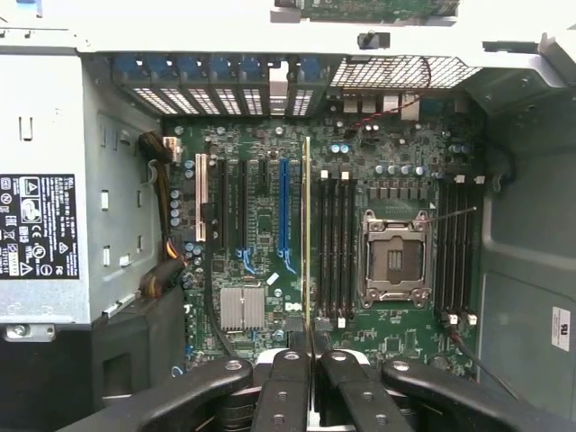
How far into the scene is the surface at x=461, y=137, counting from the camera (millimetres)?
About 365 millimetres
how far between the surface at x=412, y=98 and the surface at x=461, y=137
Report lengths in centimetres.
About 7.7 centimetres
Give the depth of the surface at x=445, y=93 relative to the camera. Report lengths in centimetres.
About 33.4 centimetres
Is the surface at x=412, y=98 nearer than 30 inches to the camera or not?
Yep
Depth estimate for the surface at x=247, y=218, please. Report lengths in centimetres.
About 35.8 centimetres
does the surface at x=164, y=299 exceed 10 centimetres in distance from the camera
Yep
